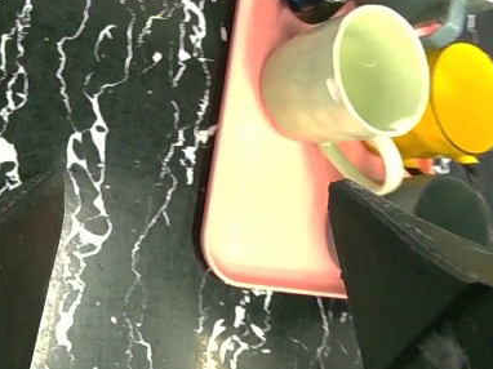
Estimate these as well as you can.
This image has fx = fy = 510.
Input: What's the range from the camera to the mug near [365, 94]? Use a full sentence.
Output: The mug near [365, 94] lies at roughly 36.4 centimeters from the camera.
Input: How wide does the mug near [365, 94] measure? Use a full sentence.
Output: The span of the mug near [365, 94] from edge to edge is 10.1 centimeters.
Input: How far does the handle near [394, 170] sit from the mug near [365, 94]? Use a full sentence.
Output: distance from the mug near [365, 94] to the handle near [394, 170] is roughly 6.1 centimeters
